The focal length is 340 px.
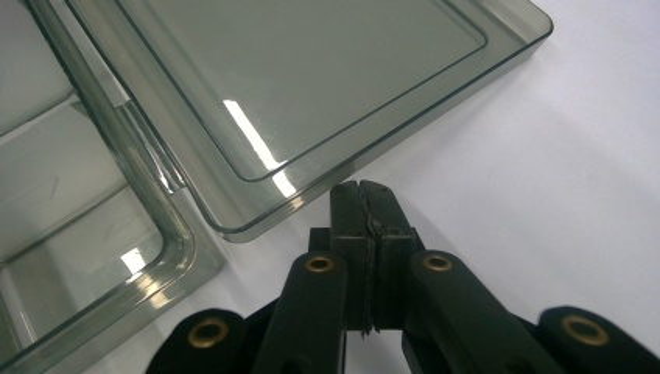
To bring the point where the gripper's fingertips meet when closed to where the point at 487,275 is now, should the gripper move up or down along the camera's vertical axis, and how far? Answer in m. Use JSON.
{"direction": "down", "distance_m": 0.022}

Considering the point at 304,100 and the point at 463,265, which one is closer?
the point at 463,265

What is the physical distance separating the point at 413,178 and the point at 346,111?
3.5 centimetres

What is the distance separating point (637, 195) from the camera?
0.116 m

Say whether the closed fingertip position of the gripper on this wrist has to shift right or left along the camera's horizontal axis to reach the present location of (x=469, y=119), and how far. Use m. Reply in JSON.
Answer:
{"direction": "right", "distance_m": 0.044}

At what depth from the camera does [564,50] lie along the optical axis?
0.441 feet

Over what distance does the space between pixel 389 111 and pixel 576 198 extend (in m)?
0.072

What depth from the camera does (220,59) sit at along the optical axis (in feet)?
0.439

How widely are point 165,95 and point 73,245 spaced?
6.2 cm

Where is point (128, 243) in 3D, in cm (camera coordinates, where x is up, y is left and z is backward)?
(-2.0, 6.9, -11.5)

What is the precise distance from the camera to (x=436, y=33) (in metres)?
0.138

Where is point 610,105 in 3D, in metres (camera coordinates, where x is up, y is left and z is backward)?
(0.031, -0.106, -0.127)

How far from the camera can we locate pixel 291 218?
0.119m

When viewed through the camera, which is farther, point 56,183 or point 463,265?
point 56,183

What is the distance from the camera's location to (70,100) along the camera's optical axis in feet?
0.440

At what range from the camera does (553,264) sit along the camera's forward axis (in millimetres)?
110

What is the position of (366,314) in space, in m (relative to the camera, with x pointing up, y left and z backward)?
(-0.030, -0.009, -0.079)

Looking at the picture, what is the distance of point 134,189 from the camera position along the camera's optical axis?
11.8 cm

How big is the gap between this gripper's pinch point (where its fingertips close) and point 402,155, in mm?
28

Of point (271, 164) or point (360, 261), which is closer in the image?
point (360, 261)

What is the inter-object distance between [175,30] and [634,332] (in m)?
0.194

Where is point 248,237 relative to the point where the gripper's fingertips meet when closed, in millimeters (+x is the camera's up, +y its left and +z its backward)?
(-11, 36, -2)

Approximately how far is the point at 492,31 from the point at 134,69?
5.65 inches

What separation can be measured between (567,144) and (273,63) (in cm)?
11.5

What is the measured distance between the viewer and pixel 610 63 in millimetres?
132
